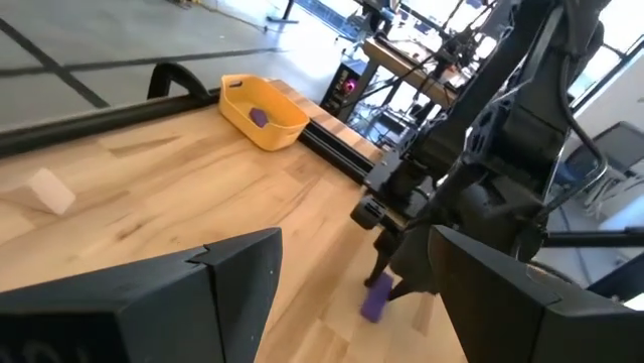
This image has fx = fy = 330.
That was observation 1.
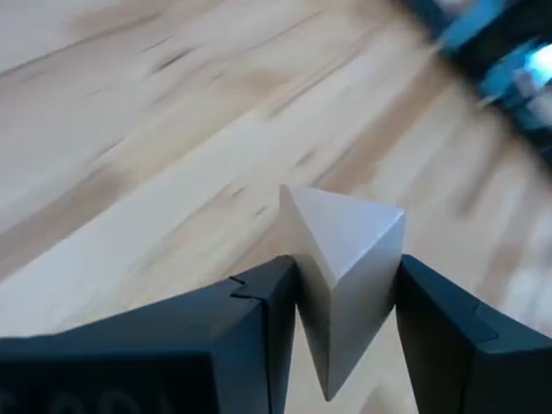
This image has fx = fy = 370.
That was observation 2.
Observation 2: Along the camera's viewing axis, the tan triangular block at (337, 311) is 8.7 centimetres out.
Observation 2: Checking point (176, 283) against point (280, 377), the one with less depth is point (280, 377).
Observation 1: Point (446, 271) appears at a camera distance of 9.2 centimetres.
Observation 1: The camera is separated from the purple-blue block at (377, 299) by 41.0 centimetres.
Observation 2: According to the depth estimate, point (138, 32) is 36.0 centimetres from the camera.
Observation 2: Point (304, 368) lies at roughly 30.7 centimetres from the camera.
